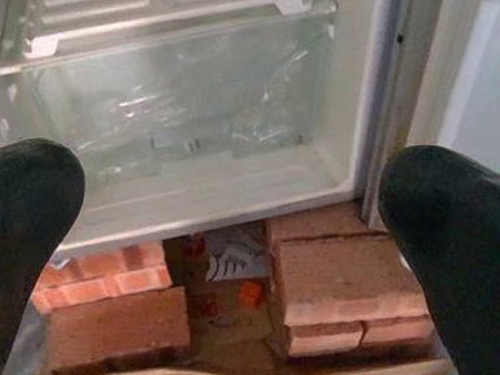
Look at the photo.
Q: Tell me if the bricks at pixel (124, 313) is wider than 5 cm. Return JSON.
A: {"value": true}
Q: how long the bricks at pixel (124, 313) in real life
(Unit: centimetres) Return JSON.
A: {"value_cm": 20.8}
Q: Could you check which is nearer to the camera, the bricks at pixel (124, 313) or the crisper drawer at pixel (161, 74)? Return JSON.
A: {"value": "crisper drawer"}
